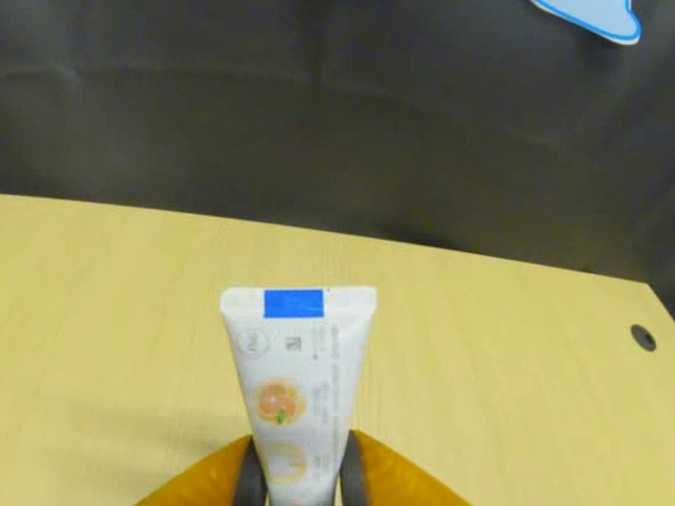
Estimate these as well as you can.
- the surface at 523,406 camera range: 0.35m.
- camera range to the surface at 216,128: 0.48m.
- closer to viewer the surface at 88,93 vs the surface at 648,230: The surface at 88,93.
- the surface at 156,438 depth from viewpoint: 0.25m.
